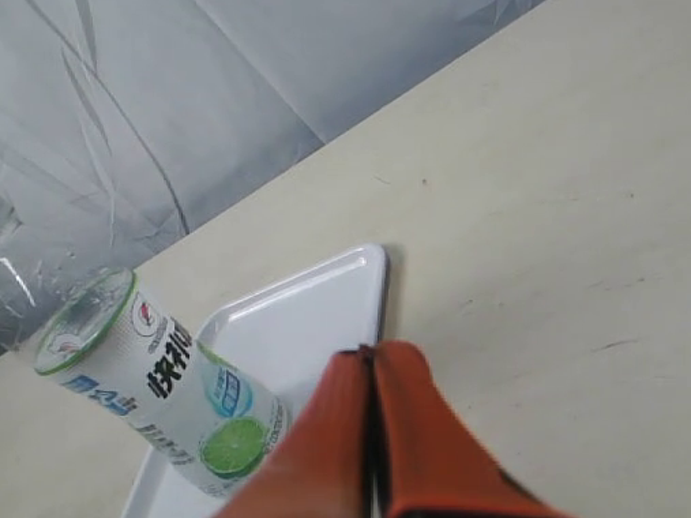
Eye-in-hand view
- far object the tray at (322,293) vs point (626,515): tray at (322,293)
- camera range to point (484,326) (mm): 388
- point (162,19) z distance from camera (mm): 750
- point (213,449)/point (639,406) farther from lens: point (213,449)
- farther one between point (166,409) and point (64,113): point (64,113)
